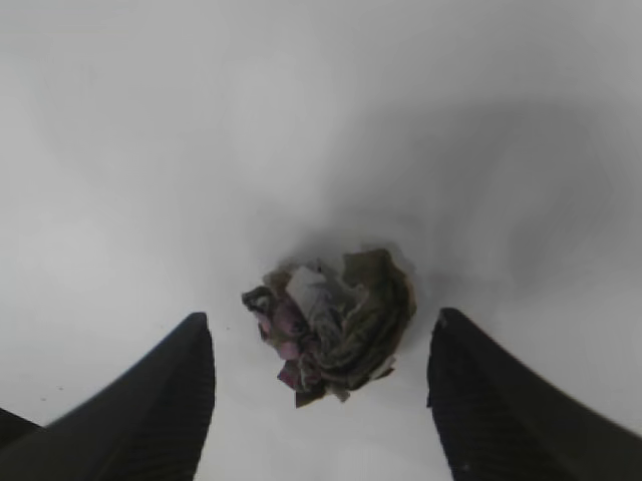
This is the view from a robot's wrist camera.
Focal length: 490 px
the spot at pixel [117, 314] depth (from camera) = 0.165 m.
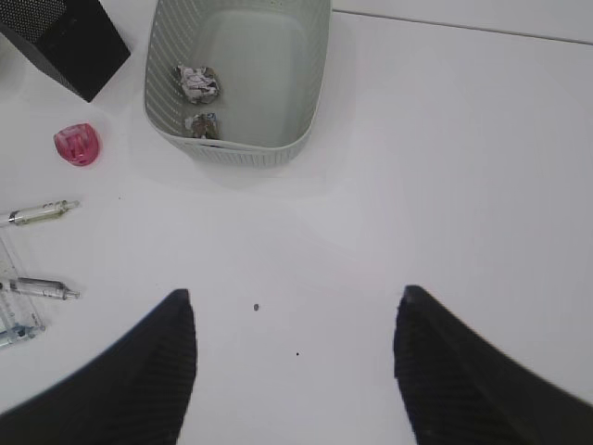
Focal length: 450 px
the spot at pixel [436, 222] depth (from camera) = 0.463 m.
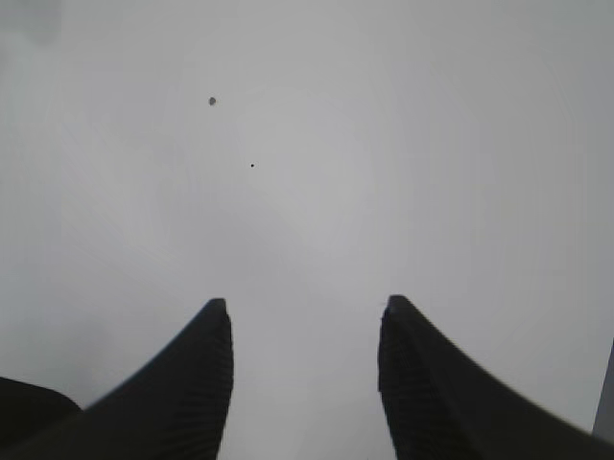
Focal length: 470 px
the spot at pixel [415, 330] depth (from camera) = 0.097 m.
